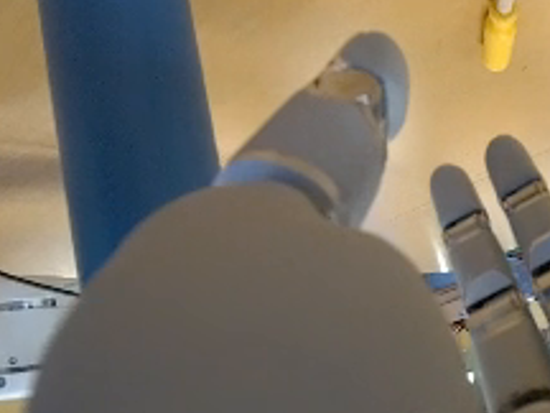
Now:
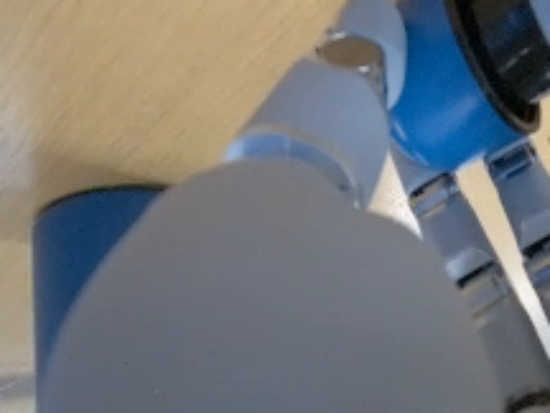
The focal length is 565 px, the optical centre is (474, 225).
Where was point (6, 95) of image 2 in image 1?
out of view
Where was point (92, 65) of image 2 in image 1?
out of view
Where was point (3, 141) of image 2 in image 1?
out of view
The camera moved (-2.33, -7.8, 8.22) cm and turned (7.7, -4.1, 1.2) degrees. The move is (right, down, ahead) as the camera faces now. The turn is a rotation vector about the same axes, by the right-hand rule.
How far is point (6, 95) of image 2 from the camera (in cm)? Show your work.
Match in image 1: out of view, so can't triangulate
Depth by eye ≈ 16.4 cm
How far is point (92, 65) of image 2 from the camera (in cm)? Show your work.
Match in image 1: out of view, so can't triangulate
Depth by eye ≈ 16.2 cm
